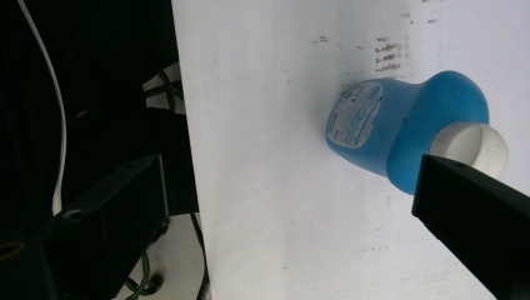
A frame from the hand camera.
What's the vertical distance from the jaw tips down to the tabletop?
21.3 cm

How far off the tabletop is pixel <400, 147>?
16.0 cm

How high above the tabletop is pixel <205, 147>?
0.0 cm

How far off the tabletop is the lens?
32.2 cm

